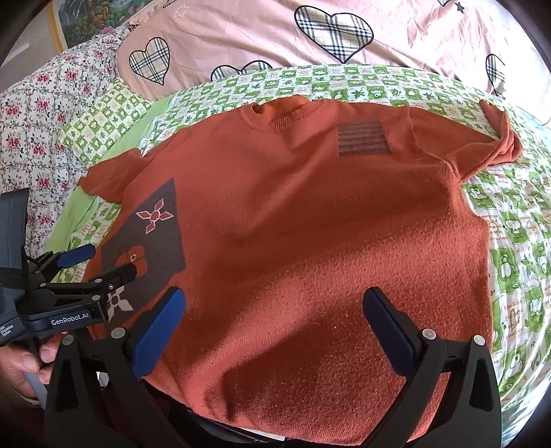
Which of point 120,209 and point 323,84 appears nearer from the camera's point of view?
point 120,209

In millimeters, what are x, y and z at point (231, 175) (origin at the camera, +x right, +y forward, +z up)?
(-56, 276, 73)

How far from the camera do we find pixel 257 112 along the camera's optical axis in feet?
1.165

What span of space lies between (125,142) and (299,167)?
22.87 inches

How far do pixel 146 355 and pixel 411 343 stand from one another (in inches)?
3.98

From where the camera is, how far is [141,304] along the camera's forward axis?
192mm

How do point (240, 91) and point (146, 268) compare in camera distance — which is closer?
point (146, 268)

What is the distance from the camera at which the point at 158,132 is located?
44.5 centimetres

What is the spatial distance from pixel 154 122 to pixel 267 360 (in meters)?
0.632

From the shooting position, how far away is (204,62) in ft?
1.517

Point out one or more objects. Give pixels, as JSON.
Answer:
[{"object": "floral sheet", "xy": [34, 114]}]

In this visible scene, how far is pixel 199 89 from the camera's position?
51.1 cm

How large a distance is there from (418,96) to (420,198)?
0.319 meters

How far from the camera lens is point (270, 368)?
13.3 cm

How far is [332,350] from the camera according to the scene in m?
0.127

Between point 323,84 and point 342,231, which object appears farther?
point 323,84

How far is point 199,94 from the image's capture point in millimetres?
498

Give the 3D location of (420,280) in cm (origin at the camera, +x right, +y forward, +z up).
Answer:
(10.8, 12.7, -3.7)
